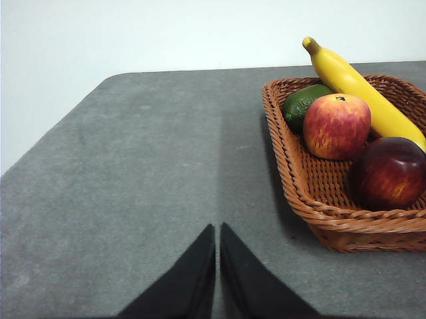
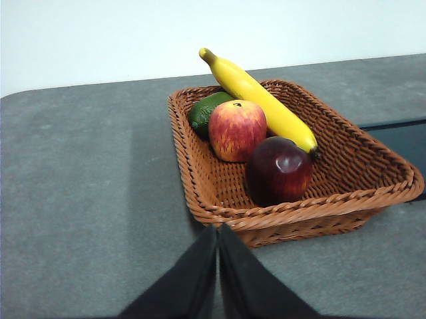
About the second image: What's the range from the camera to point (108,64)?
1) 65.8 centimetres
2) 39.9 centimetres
1)
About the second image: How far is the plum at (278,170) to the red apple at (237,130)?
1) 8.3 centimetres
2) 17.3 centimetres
1)
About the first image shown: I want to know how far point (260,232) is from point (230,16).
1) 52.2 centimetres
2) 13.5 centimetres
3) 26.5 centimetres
1)
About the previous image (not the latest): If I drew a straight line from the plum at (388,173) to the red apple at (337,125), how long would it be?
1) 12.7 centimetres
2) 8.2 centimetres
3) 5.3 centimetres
2)
